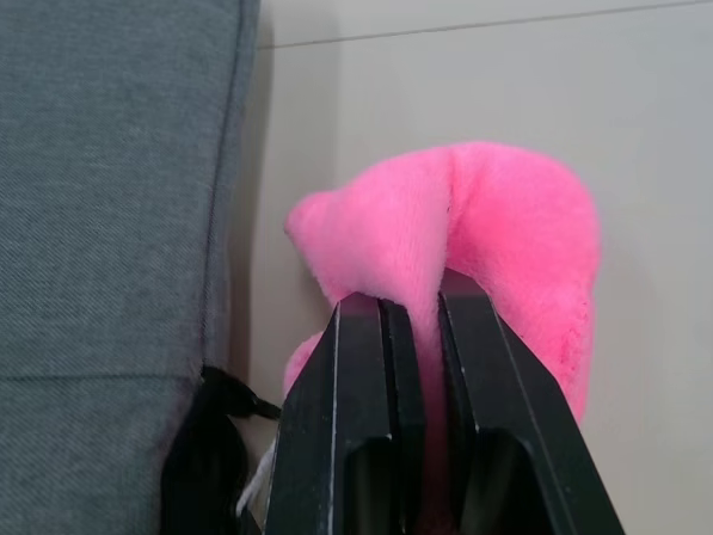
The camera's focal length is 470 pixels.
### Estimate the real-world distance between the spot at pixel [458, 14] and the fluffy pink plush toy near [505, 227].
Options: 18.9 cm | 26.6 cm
18.9 cm

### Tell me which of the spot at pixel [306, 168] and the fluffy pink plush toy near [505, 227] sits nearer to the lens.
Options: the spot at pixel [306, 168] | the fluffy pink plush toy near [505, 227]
the fluffy pink plush toy near [505, 227]

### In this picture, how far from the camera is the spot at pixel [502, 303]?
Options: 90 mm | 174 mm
90 mm

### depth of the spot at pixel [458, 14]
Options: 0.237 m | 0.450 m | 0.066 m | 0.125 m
0.237 m

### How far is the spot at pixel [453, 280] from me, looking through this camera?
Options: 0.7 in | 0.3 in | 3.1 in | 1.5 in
3.1 in

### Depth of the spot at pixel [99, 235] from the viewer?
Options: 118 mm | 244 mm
118 mm

